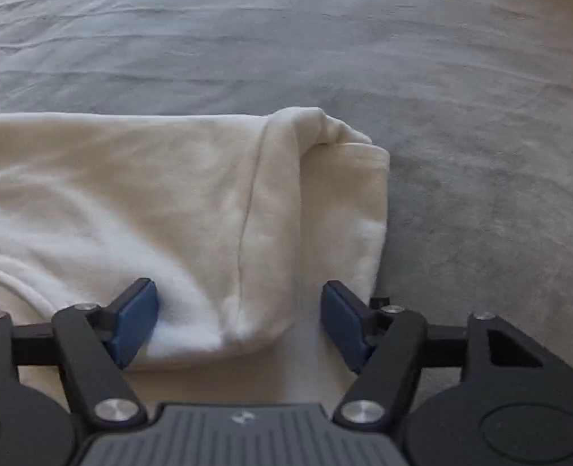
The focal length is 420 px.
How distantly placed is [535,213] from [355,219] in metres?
0.105

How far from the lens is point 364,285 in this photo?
15.7 cm

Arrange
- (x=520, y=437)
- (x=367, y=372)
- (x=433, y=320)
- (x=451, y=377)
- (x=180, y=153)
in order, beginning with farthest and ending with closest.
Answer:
(x=180, y=153)
(x=433, y=320)
(x=451, y=377)
(x=367, y=372)
(x=520, y=437)

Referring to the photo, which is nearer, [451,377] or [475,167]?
[451,377]

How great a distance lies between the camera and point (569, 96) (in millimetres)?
266

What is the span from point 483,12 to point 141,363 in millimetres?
410

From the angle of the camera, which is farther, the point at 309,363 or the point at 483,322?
the point at 309,363

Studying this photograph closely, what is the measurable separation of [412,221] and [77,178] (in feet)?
0.563

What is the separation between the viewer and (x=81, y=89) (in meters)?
0.278

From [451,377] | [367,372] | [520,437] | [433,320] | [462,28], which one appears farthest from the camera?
[462,28]

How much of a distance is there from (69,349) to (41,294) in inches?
3.08

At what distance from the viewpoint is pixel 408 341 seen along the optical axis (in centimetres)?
8.4

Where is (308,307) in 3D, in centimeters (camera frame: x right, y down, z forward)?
(0.8, 2.7, 15.1)

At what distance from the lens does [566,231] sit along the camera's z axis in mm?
191

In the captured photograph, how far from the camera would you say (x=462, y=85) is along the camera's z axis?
0.883ft

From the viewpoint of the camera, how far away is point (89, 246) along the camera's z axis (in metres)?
0.174

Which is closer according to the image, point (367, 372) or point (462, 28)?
point (367, 372)

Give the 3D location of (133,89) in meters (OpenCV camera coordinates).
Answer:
(-0.108, -0.101, 0.274)

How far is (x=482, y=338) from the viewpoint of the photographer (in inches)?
3.16

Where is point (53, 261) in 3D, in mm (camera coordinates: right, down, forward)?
(-102, 15, 166)

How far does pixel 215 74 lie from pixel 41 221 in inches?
6.37

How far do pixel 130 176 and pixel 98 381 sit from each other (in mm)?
152

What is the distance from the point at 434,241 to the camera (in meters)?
0.192
